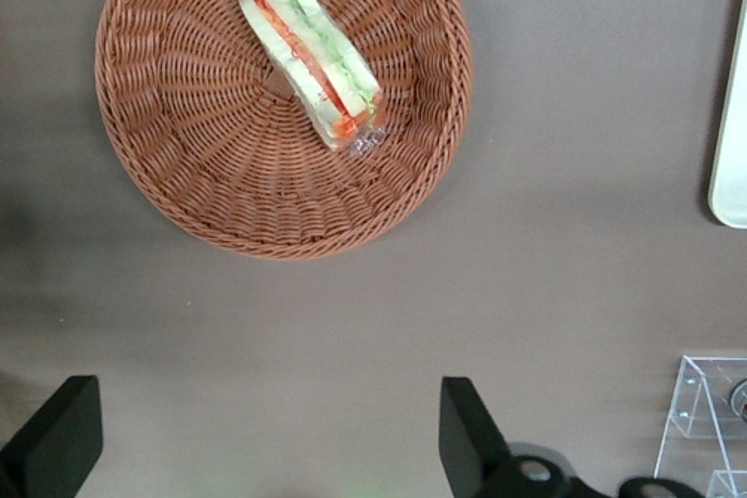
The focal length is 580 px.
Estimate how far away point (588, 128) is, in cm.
50.6
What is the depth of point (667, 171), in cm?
51.6
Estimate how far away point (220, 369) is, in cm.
60.0
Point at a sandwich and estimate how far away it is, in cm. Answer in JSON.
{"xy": [310, 57], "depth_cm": 39.7}
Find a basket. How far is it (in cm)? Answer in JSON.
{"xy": [180, 136], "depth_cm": 50.9}
